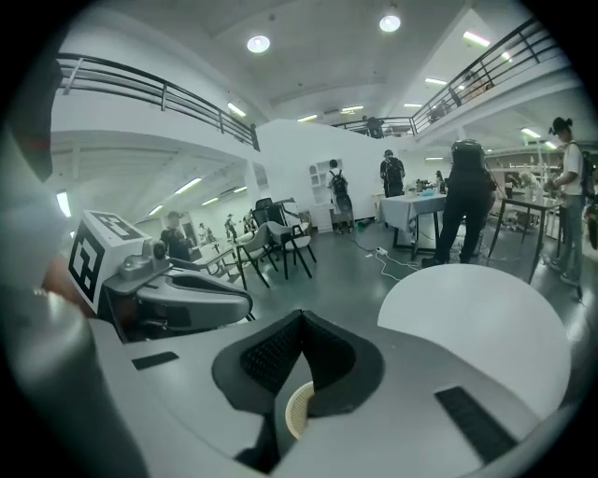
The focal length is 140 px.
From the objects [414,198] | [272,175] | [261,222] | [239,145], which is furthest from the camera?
[272,175]

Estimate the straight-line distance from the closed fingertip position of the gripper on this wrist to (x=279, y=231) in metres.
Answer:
1.799

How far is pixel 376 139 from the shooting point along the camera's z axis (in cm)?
357.5

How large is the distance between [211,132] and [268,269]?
3015 mm

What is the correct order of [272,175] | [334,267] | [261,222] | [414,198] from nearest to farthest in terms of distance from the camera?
[414,198] < [334,267] < [261,222] < [272,175]

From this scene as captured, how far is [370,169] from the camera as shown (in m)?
3.824

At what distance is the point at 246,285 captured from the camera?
1893 millimetres

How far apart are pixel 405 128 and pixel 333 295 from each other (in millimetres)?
7459

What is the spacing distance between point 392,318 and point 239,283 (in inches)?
90.39

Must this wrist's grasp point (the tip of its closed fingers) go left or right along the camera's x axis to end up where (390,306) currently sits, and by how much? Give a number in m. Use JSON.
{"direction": "right", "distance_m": 0.242}

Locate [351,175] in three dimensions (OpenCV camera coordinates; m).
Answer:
(1.500, -1.930, 3.917)

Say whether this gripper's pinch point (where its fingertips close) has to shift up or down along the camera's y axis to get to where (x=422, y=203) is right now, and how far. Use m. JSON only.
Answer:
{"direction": "up", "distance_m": 0.438}

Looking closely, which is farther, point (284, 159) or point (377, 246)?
point (284, 159)

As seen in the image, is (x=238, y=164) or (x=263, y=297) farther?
(x=238, y=164)

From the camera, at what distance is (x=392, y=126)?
444.5cm

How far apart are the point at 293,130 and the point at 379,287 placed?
4722mm

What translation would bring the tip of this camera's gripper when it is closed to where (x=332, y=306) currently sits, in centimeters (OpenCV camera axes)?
(30.2, 61.1, 118.3)

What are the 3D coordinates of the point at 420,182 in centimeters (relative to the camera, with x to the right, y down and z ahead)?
(528.6, -251.6, 493.2)

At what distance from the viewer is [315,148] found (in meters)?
3.844

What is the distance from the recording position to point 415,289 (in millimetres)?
341

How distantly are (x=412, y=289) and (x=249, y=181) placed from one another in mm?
4106

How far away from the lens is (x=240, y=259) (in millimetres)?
1785

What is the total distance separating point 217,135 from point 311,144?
8.704 ft

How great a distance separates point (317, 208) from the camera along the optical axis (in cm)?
398.8

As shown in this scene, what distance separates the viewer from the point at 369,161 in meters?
3.764

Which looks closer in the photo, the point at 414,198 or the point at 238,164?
the point at 414,198

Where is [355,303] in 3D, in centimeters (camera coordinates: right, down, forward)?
(51.3, 62.3, 123.8)
